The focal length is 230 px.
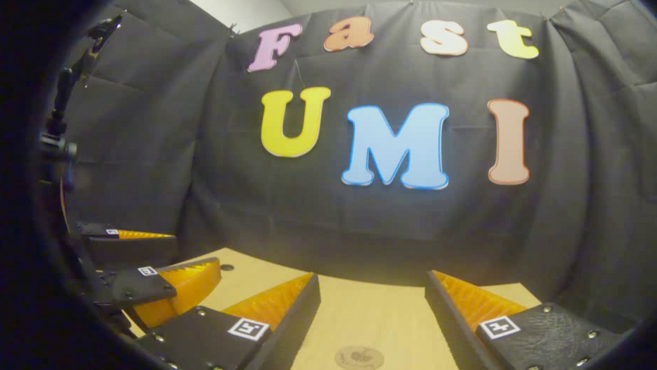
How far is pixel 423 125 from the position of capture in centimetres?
64.7

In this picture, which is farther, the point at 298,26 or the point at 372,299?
the point at 298,26

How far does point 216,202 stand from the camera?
932 millimetres

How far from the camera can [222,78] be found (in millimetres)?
1022

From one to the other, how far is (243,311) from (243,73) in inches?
46.98

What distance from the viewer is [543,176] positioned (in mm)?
474

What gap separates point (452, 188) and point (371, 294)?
1.389 feet

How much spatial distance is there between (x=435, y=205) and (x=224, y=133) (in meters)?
0.934

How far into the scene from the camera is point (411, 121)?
66.6 cm

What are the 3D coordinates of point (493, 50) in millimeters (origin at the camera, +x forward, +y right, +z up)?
(545, 599, 591)

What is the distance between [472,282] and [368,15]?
4.384 ft

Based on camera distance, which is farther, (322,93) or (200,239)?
(200,239)

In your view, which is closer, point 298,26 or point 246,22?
point 298,26

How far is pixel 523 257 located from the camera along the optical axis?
49.7 cm

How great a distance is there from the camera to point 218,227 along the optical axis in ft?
3.031

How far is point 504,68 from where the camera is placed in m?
0.529

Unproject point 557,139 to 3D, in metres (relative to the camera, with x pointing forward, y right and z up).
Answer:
(0.443, 0.739, 0.163)
